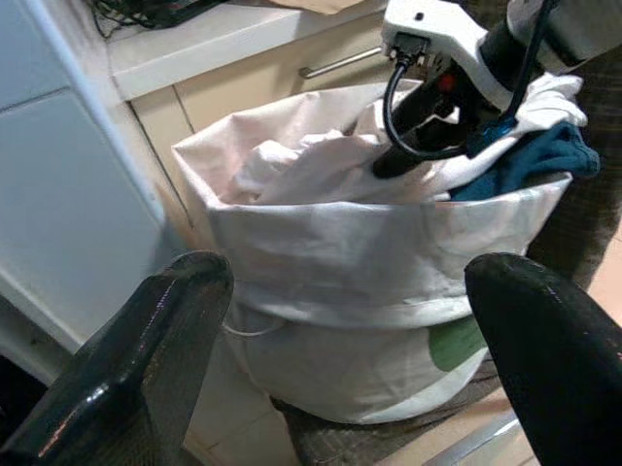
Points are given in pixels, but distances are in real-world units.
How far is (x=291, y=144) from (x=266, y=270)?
0.751 feet

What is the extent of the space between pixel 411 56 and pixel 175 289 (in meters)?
0.229

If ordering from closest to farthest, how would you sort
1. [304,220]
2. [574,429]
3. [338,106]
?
[574,429] < [304,220] < [338,106]

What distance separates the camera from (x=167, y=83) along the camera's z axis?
19.94 inches

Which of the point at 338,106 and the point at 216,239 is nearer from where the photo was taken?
the point at 216,239

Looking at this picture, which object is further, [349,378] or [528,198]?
[349,378]

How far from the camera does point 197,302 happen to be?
77mm

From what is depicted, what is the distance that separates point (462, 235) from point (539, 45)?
147mm

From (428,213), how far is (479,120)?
0.244 ft

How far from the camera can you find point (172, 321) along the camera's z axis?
67 millimetres

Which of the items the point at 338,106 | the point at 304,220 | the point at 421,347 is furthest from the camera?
the point at 338,106

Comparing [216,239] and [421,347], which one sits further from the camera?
[421,347]

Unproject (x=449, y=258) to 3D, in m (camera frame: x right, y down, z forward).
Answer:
(0.112, 0.020, 0.327)

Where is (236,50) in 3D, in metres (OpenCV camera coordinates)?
(-0.105, -0.246, 0.522)

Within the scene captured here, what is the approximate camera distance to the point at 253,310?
1.190 feet

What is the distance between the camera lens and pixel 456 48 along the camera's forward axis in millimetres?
241

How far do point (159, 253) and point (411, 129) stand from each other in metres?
0.254

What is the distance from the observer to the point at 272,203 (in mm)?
343

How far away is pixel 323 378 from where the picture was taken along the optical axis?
410 mm

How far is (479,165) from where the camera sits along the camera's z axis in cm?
35.2

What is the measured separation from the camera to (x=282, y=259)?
1.051ft

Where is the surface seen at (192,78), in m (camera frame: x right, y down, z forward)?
(-0.163, -0.209, 0.519)

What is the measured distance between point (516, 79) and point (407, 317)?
203mm
